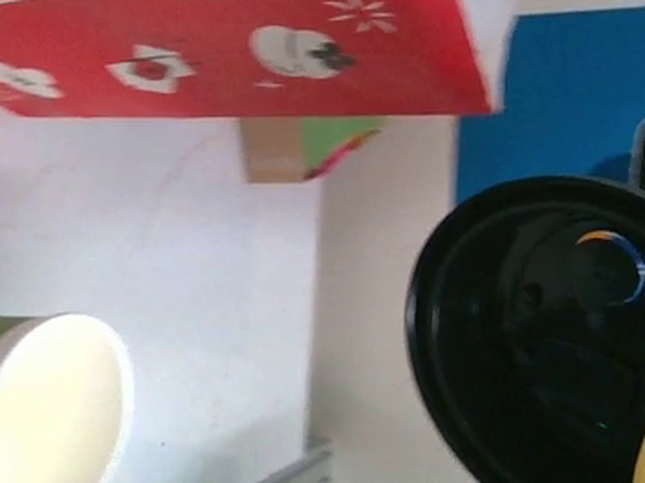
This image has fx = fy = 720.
Which edge should a side-to-side scan start from, left or right, if the cup is meant to come after the black lid?
(A) left
(B) right
(B)
Which direction, left or right in the image, do you nudge the black lid to move it farther from the cup?
(A) left
(B) right
(B)
Suppose the black lid and the cup were shifted, keeping their distances from the camera, so it looked straight through both. Which would be in front, the cup or the black lid?
(A) the cup
(B) the black lid
(B)
